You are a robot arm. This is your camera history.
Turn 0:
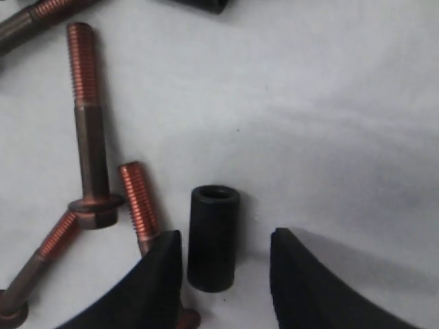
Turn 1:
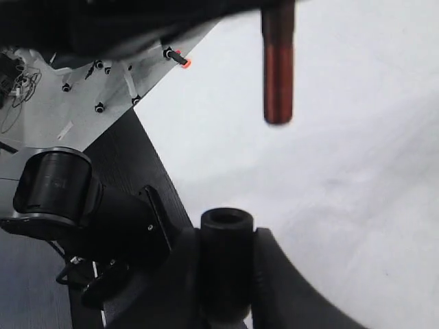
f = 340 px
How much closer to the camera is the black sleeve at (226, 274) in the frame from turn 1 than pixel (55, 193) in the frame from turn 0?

2.9 centimetres.

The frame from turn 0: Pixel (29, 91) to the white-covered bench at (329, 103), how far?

~11.0 centimetres.

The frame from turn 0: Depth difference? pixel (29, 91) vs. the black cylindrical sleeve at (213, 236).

~2.0 centimetres.

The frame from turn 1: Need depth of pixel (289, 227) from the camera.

~32.5 centimetres.

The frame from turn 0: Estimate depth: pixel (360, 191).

~11.1 centimetres.

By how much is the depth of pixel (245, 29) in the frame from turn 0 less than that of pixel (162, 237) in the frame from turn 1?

28.4 centimetres.

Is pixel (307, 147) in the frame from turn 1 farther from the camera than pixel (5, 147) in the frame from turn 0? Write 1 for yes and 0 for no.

1

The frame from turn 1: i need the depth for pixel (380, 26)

~35.0 centimetres.

